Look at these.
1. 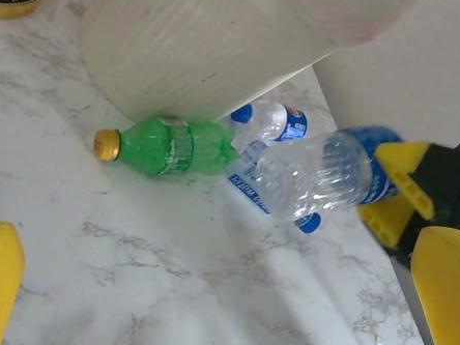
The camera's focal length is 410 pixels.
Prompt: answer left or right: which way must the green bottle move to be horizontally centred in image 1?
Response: Right.

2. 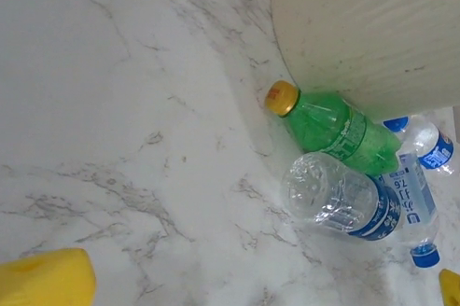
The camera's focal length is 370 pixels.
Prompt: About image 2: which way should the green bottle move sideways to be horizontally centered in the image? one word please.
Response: Left.

